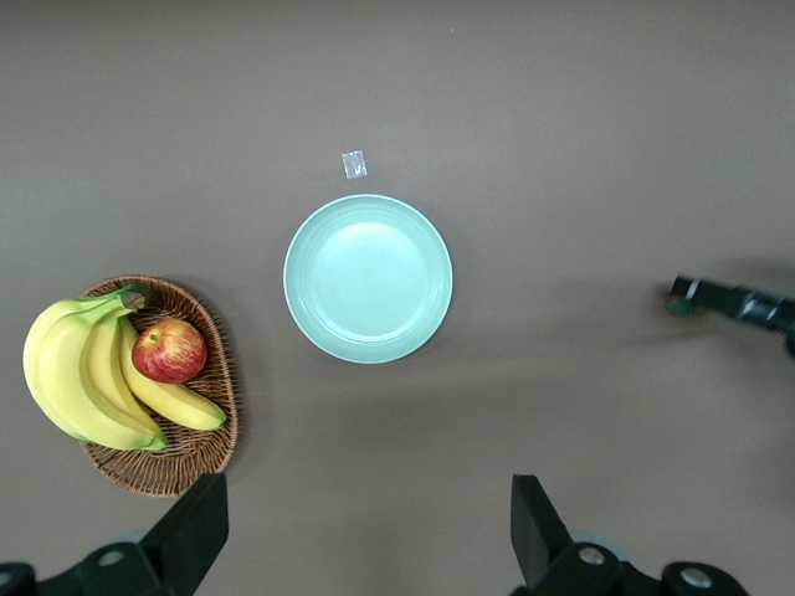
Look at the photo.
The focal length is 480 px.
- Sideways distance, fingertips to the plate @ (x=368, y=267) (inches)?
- The off-center distance of the plate @ (x=368, y=267) from the gripper centerline is 1.2 inches to the left.
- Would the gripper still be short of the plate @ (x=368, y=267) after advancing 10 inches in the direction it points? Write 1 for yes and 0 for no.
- 1
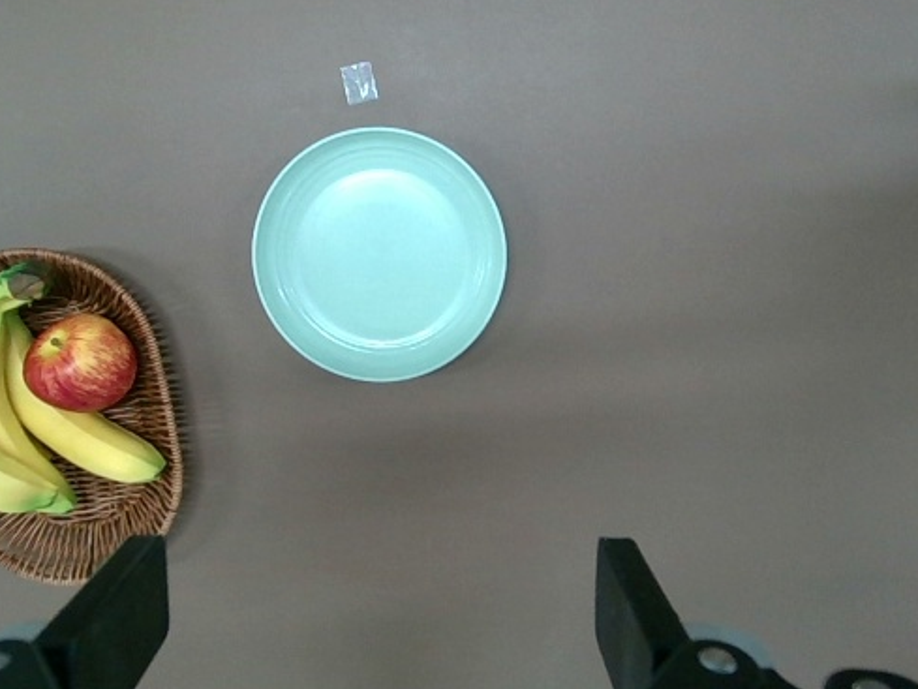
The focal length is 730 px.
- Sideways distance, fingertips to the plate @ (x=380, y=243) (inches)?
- The off-center distance of the plate @ (x=380, y=243) from the gripper centerline is 1.2 inches to the left.
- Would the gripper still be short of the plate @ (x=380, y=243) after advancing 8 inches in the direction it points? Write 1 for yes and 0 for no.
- 1
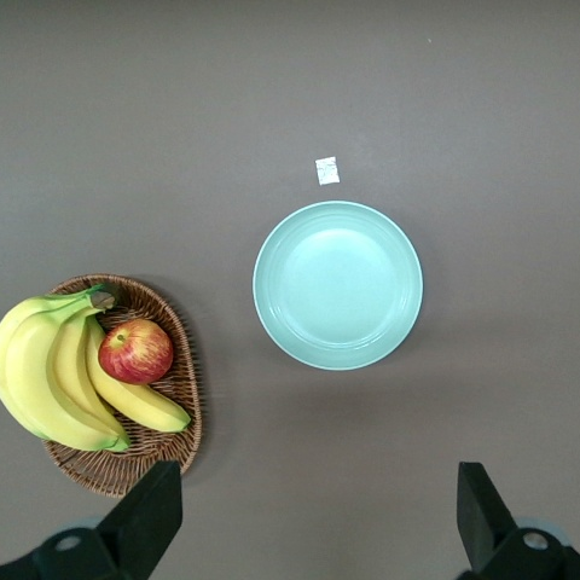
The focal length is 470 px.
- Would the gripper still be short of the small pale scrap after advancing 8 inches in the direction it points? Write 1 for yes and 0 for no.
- 1
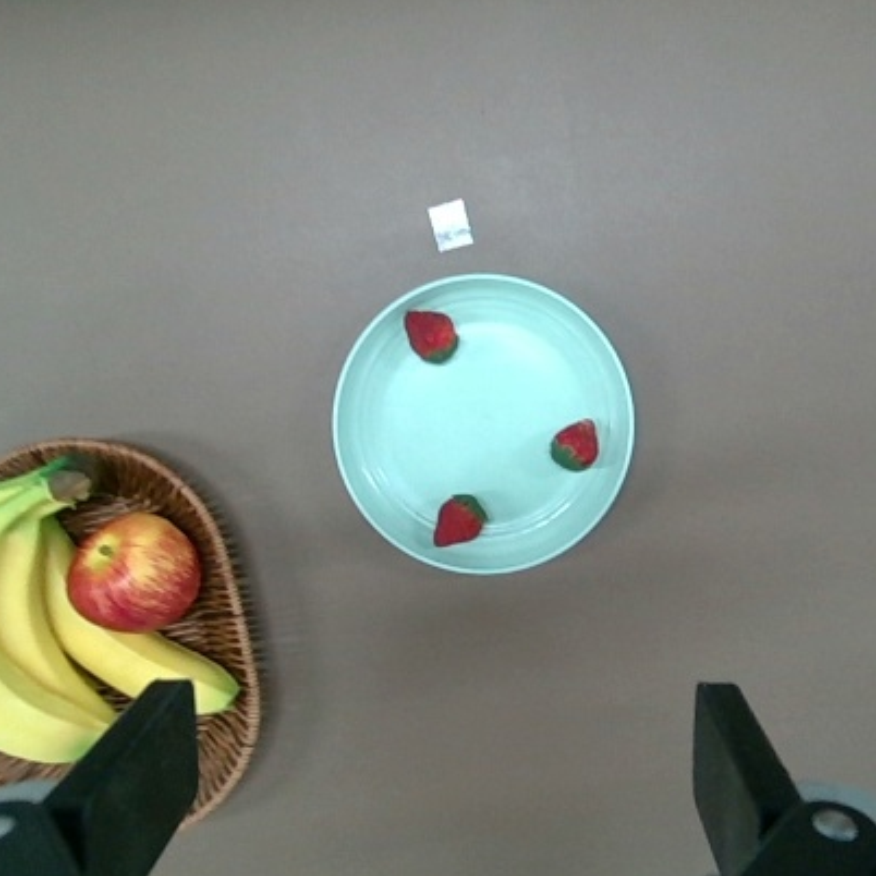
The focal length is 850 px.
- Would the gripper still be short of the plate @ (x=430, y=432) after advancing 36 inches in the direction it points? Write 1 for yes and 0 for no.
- 0
